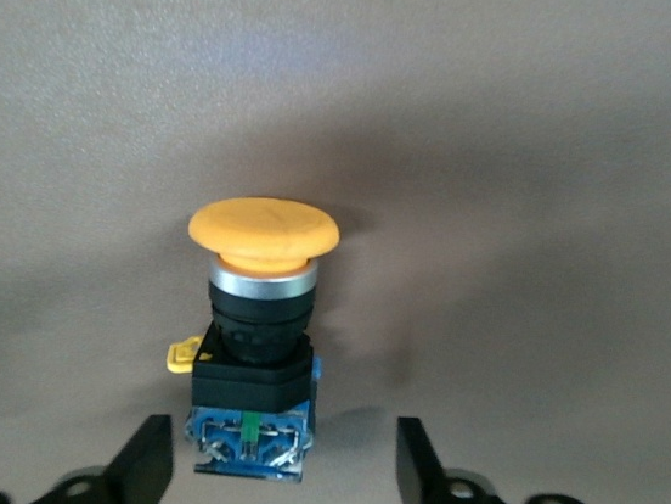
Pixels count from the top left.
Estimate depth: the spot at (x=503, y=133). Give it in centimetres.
The depth is 13.7cm.
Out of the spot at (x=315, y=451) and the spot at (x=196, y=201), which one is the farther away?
It's the spot at (x=315, y=451).
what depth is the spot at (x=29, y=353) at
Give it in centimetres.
Its depth is about 15.3cm.
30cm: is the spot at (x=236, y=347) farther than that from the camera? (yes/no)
no
